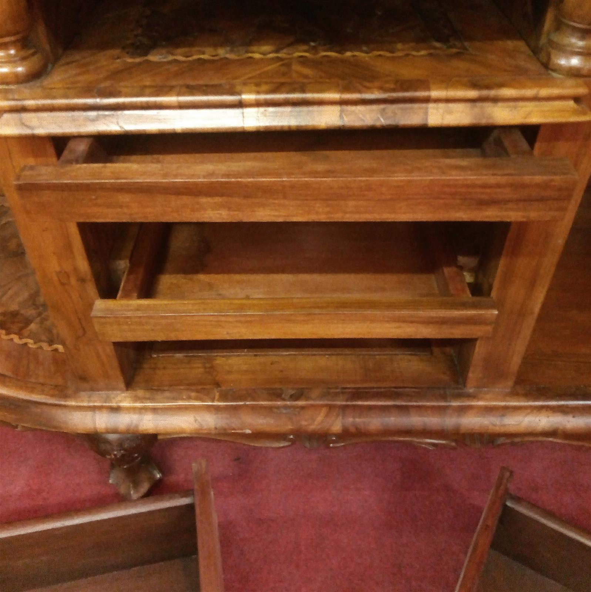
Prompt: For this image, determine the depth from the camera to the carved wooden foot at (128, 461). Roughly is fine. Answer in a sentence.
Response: The camera depth at the carved wooden foot at (128, 461) is 1.23 m.

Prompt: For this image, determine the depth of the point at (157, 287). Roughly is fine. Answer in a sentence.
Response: The camera depth at the point at (157, 287) is 1.16 m.

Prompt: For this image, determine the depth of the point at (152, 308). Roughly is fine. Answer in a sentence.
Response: The camera depth at the point at (152, 308) is 1.02 m.

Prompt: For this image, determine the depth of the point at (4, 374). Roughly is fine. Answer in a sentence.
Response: The camera depth at the point at (4, 374) is 1.13 m.

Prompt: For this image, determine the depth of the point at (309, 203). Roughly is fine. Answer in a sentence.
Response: The camera depth at the point at (309, 203) is 0.92 m.

